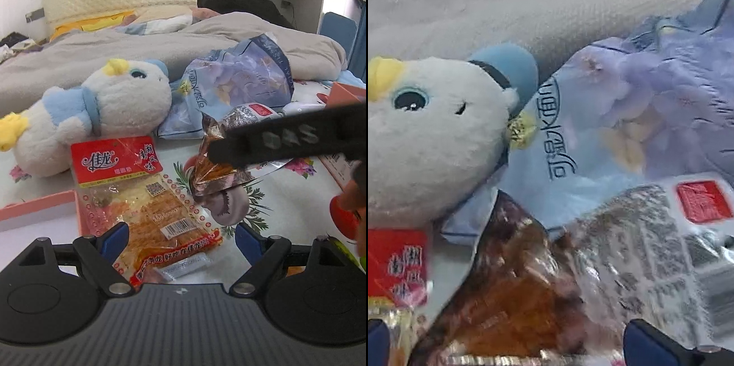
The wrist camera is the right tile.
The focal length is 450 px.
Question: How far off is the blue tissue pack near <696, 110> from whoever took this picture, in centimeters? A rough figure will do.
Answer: roughly 24 cm

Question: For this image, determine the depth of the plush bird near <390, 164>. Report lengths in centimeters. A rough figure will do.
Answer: roughly 25 cm

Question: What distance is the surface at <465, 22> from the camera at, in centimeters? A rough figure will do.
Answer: roughly 41 cm

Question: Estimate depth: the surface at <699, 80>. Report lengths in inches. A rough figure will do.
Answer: roughly 10 in

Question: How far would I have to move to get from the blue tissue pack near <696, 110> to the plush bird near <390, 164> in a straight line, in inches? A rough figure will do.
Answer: roughly 7 in

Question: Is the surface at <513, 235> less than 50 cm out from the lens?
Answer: yes

